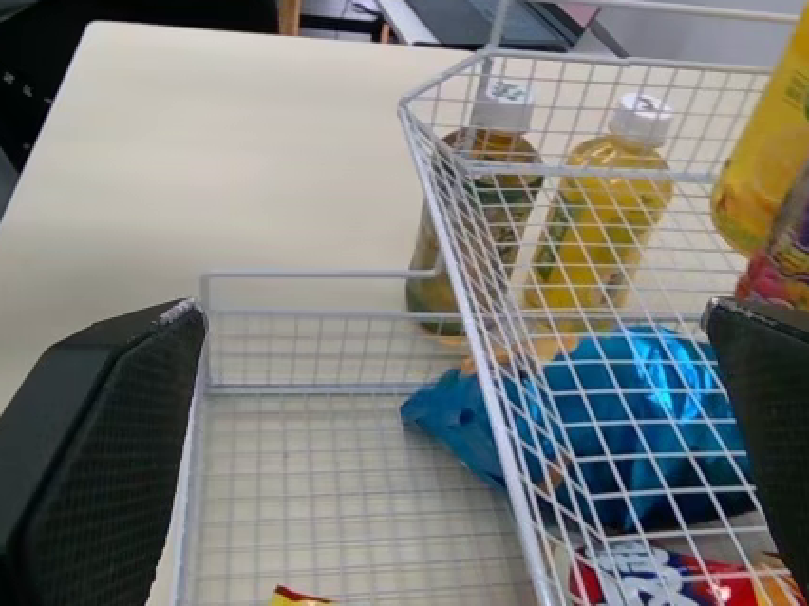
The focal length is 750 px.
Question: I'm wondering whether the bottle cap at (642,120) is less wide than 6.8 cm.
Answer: yes

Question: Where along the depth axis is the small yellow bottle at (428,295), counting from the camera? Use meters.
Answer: 0.409 m

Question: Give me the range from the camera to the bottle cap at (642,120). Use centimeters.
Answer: 37.2 cm

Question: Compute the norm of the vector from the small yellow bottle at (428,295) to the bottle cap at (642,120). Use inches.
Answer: 5.7 in

